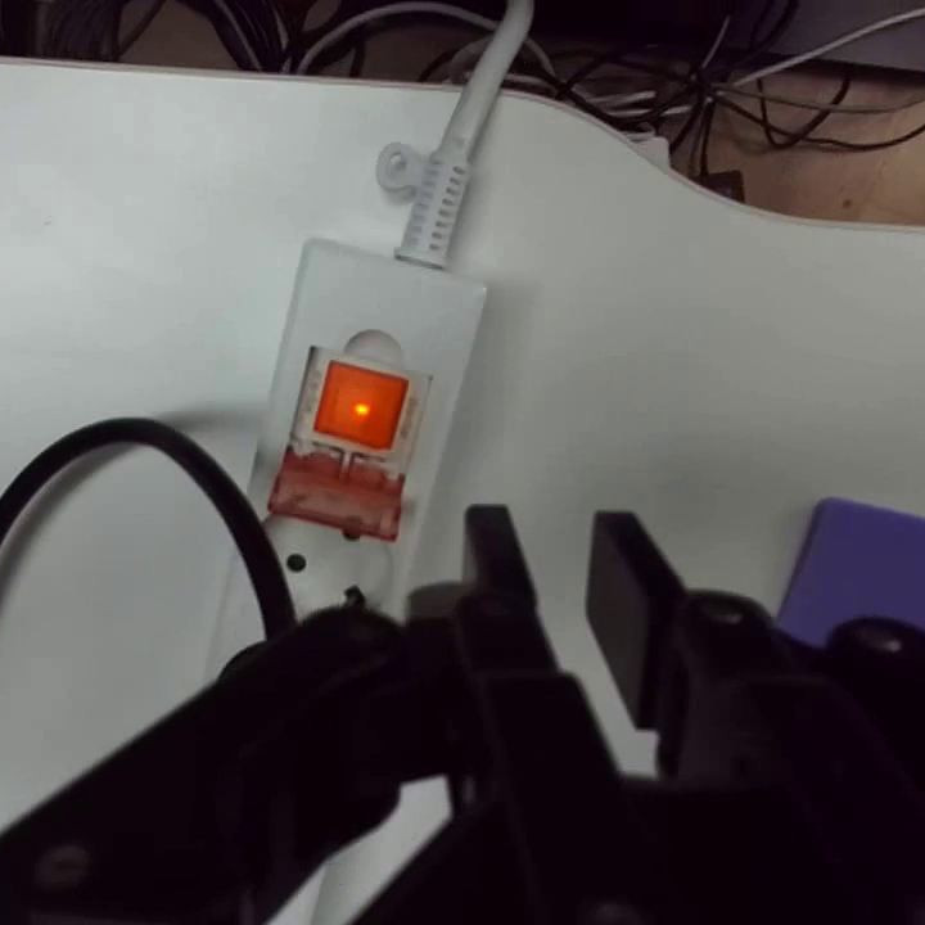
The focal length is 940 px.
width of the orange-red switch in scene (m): 0.023
